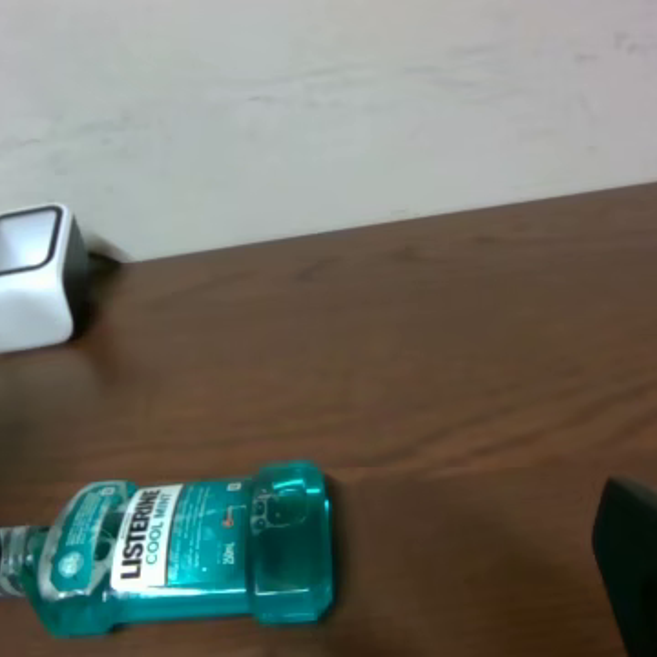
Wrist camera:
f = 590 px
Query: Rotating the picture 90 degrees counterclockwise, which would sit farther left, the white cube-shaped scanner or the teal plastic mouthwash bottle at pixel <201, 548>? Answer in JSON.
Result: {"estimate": "the white cube-shaped scanner"}
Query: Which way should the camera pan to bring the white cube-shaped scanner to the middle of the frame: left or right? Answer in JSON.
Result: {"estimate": "left"}
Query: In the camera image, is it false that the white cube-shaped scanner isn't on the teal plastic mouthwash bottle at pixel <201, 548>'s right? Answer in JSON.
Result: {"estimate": "no"}
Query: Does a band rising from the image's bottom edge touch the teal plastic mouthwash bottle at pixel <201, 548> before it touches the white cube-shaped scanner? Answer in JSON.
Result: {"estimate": "yes"}
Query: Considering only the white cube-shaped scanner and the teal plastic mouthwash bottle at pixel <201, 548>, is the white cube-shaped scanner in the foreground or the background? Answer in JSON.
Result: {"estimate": "the background"}
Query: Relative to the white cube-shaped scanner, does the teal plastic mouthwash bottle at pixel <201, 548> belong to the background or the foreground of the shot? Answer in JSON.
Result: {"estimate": "the foreground"}
